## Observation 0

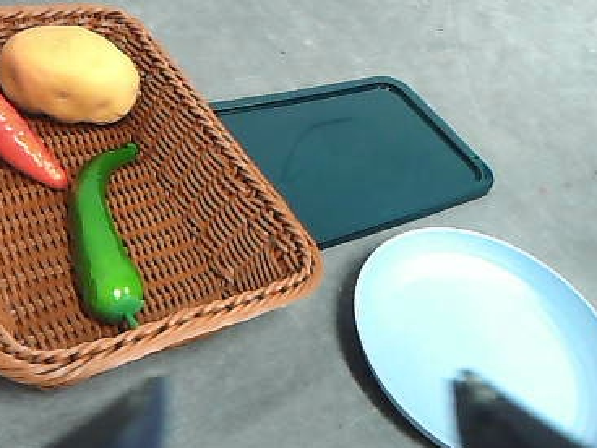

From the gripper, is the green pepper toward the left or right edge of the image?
left

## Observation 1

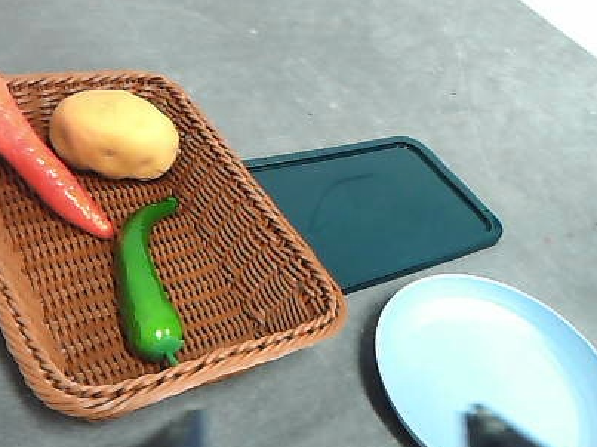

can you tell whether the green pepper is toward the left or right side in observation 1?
left

